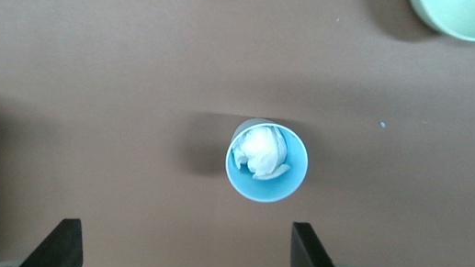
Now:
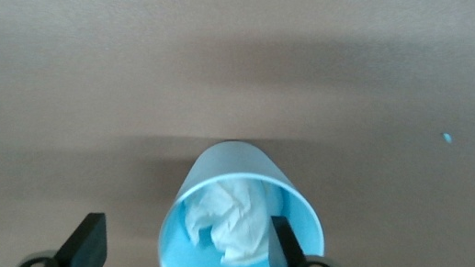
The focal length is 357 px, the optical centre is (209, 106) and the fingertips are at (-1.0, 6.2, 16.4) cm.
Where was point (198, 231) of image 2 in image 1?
[240, 163]
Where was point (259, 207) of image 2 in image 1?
[274, 151]
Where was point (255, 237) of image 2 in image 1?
[272, 165]
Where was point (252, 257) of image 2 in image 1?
[270, 175]
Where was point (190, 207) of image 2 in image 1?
[237, 149]
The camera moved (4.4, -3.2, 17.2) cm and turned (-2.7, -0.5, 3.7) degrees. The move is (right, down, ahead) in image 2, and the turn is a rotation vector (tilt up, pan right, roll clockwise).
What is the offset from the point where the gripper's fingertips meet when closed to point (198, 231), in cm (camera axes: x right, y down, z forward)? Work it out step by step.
Match in image 1: (240, 163)
Lens distortion: small
With the camera's turn undone = (240, 163) rotated by (2.7, 0.5, -3.7) degrees = (246, 144)
Disparity in y = 144 - 231 = -87 px
Pixels from centre = 144 - 106 = 38 px
Depth = (focal length · move down - pixels from centre · move ahead) / disparity = (357 · (-3.2) - 38 · 17.2) / (-87) = (-1142.4 - 653.6) / (-87) = -1796 / (-87) = 20.6 cm
Right of the camera = (x - centre x) · depth / focal length = (198 - 209) · 20.6 / 357 = -0.6 cm
Down from the camera = (y - centre y) · depth / focal length = (231 - 106) · 20.6 / 357 = 7.2 cm
Offset = (right, down, depth) - fingertips = (-0.6, 7.2, 20.6) - (-1.0, 6.2, 16.4) = (0.4, 1.0, 4.2) cm
Is that point where the fingertips would close? no
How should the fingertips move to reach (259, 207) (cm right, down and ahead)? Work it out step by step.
Match in image 1: (274, 151)
Lens distortion: small
With the camera's turn undone = (274, 151) rotated by (2.7, 0.5, -3.7) degrees = (279, 130)
Disparity in y = 130 - 207 = -77 px
Pixels from centre = 130 - 106 = 24 px
Depth = (focal length · move down - pixels from centre · move ahead) / disparity = (357 · (-3.2) - 24 · 17.2) / (-77) = (-1142.4 - 412.8) / (-77) = -1555.2 / (-77) = 20.2 cm
Right of the camera = (x - centre x) · depth / focal length = (259 - 209) · 20.2 / 357 = 2.8 cm
Down from the camera = (y - centre y) · depth / focal length = (207 - 106) · 20.2 / 357 = 5.7 cm
Offset = (right, down, depth) - fingertips = (2.8, 5.7, 20.2) - (-1.0, 6.2, 16.4) = (3.8, -0.5, 3.8) cm
Is that point where the fingertips would close? no
